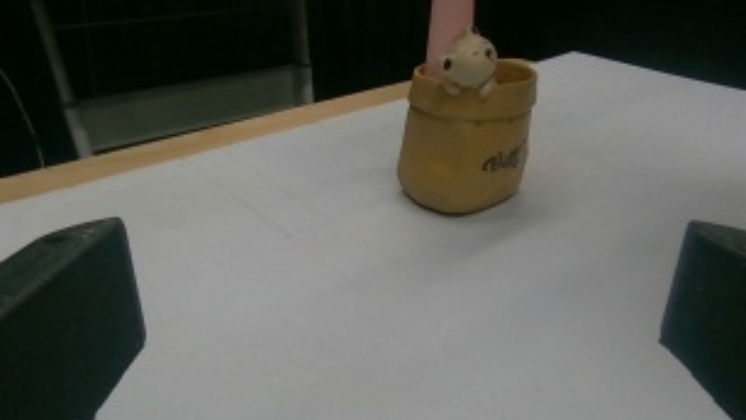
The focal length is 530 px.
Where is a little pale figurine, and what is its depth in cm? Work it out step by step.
Pixel: (466, 62)
Endpoints: (467, 87), (472, 27)
Apparent size = √((472 − 467)² + (87 − 27)²) = 60 px
Actual size ≈ 3.2 cm
Distance = focal length × actual size / apparent size = 530 × 3.2 / 60 = 28.3 cm
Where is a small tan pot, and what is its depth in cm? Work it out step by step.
Pixel: (466, 130)
Endpoints: (405, 126), (526, 142)
Apparent size = √((526 − 405)² + (142 − 126)²) = 122 px
Actual size ≈ 7.4 cm
Distance = focal length × actual size / apparent size = 530 × 7.4 / 122 = 32.1 cm
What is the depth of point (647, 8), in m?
0.732
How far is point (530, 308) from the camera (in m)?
0.252
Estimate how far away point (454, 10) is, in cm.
28.4
